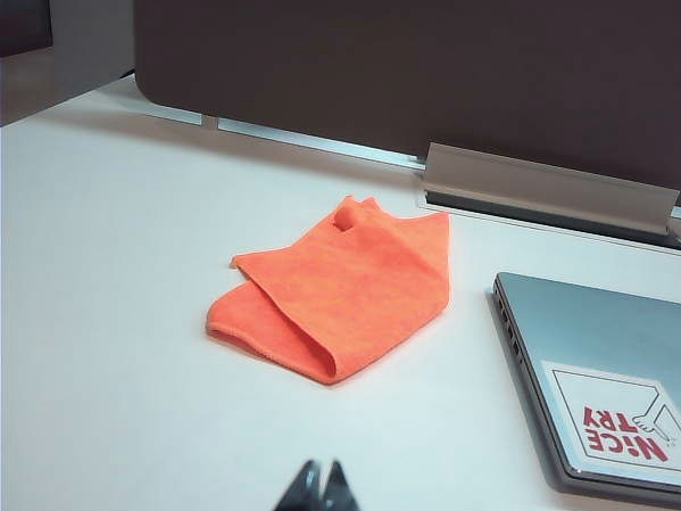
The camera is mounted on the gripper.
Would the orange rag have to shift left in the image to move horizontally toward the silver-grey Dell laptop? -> No
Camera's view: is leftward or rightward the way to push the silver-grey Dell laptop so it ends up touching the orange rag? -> Leftward
